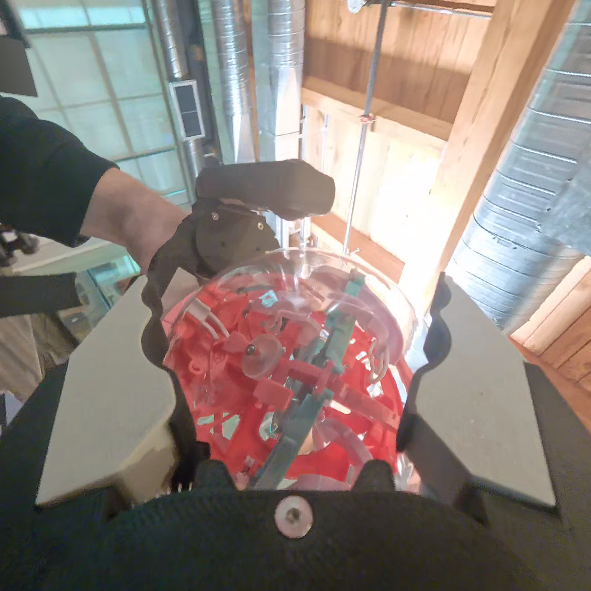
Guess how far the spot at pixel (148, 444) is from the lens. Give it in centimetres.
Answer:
The camera sees the spot at pixel (148, 444) at a depth of 6.4 centimetres.
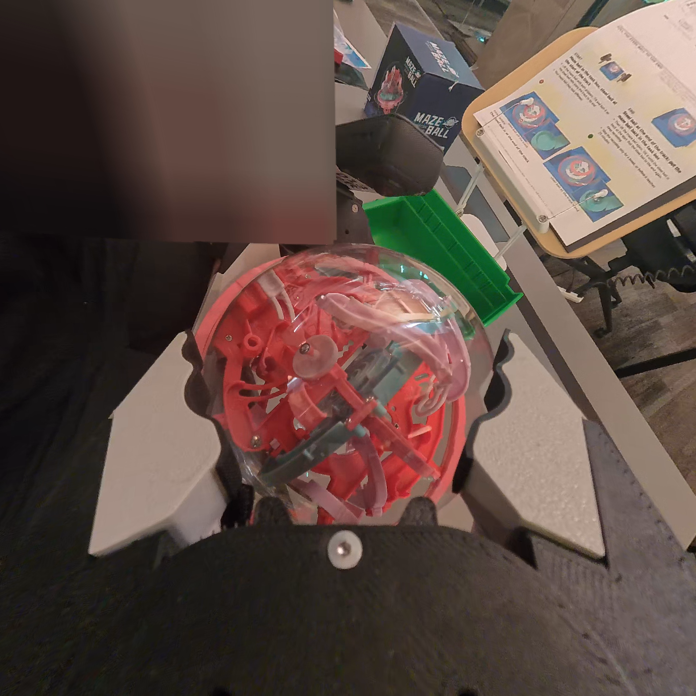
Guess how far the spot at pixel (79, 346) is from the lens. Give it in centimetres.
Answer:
The camera sees the spot at pixel (79, 346) at a depth of 32.2 centimetres.
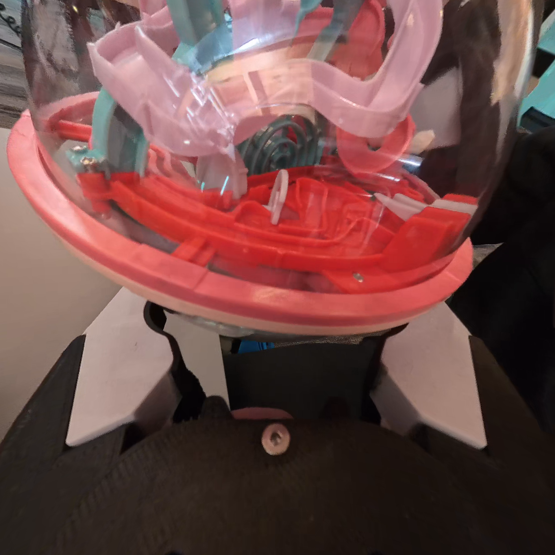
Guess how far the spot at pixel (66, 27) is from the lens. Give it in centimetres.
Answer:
The camera sees the spot at pixel (66, 27) at a depth of 6.1 centimetres.
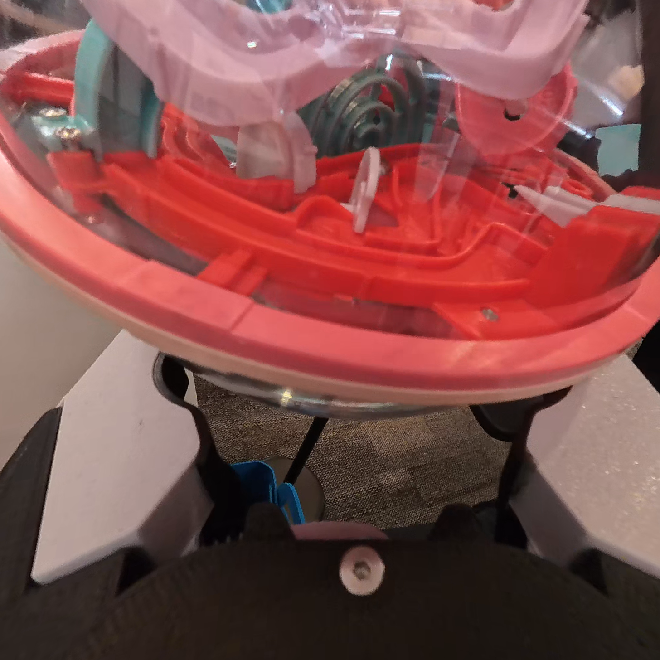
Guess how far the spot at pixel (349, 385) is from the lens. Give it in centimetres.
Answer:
The camera sees the spot at pixel (349, 385) at a depth of 5.3 centimetres.
